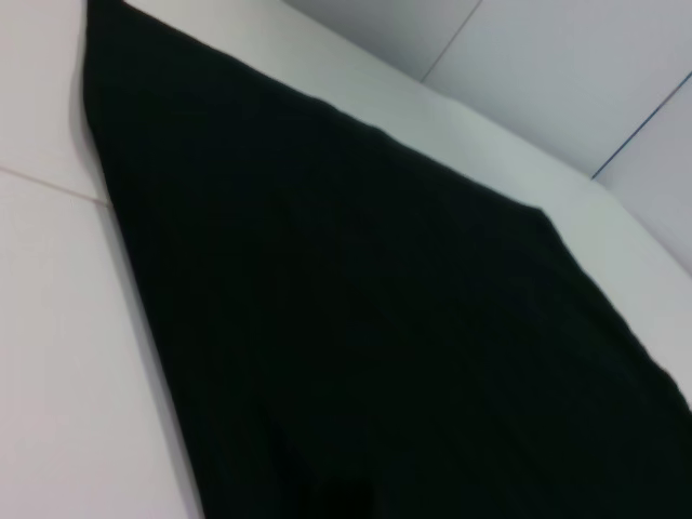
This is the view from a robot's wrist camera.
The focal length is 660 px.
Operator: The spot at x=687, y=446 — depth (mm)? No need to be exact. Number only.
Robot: 502
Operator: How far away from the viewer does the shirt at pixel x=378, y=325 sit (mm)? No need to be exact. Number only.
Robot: 378
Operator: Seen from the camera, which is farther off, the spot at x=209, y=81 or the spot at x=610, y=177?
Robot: spot at x=610, y=177
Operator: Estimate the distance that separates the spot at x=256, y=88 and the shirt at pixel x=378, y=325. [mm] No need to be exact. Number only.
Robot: 263
